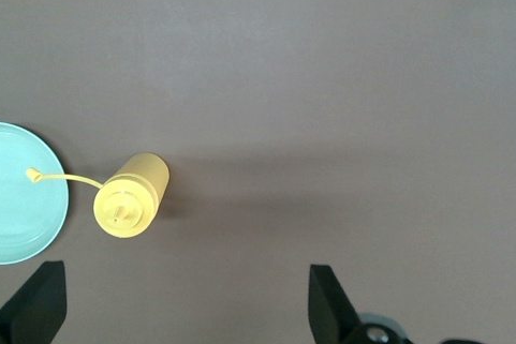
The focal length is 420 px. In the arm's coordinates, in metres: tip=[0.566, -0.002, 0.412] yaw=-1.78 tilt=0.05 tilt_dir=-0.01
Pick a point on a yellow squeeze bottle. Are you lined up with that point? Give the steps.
Yellow squeeze bottle: at (128, 199)
Where the gripper would land: (211, 148)
Error right in the picture ≈ -0.078 m
Error up in the picture ≈ -0.030 m
Picture right, in the arm's axes = (cos(yaw), sin(yaw)) = (cos(-1.78), sin(-1.78)) = (-0.208, -0.978)
Picture up, in the arm's axes = (-sin(yaw), cos(yaw)) = (0.978, -0.208)
Move = error right × picture right + error up × picture up = -0.078 × (-0.208, -0.978) + (-0.030) × (0.978, -0.208) = (-0.013, 0.083) m
Goal = tip + move = (0.566, -0.002) + (-0.013, 0.083) = (0.553, 0.081) m
Length of the move = √((-0.013)² + 0.083²) = 0.084 m
Lined up (within 0.02 m)? 0.084 ≥ 0.02, so no
